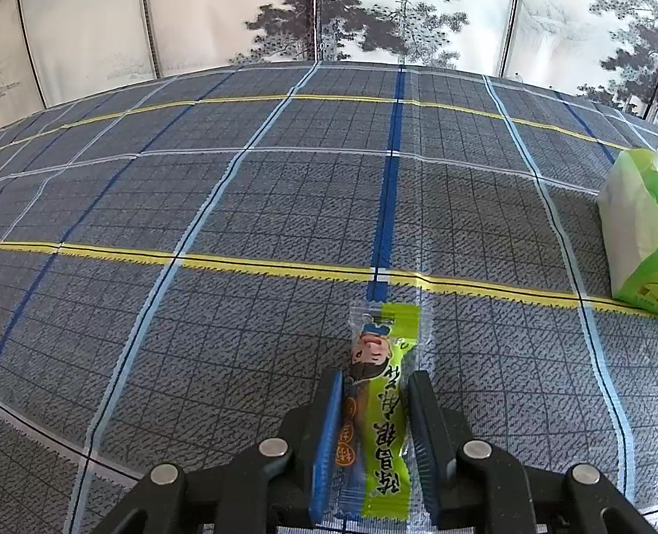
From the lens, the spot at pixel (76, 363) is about fourteen centimetres away.
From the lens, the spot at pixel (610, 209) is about seventeen centimetres away.
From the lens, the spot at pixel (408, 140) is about twenty-five centimetres away.
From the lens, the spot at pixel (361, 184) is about twenty-one centimetres away.
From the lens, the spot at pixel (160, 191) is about twenty-two centimetres away.
